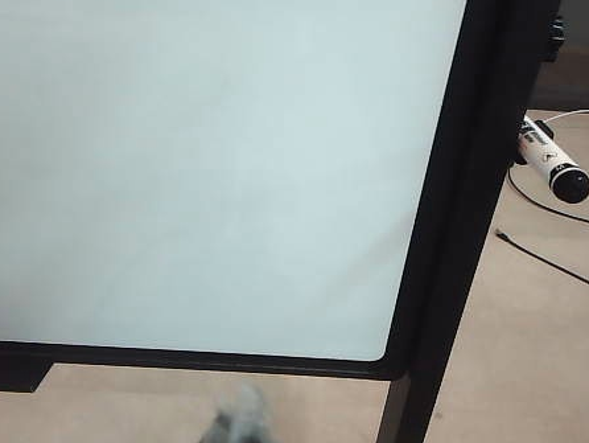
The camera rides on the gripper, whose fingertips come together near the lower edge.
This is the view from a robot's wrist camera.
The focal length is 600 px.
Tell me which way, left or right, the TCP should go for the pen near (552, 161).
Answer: right
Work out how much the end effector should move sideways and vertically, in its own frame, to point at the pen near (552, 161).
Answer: right: 12.1 cm; down: 4.8 cm
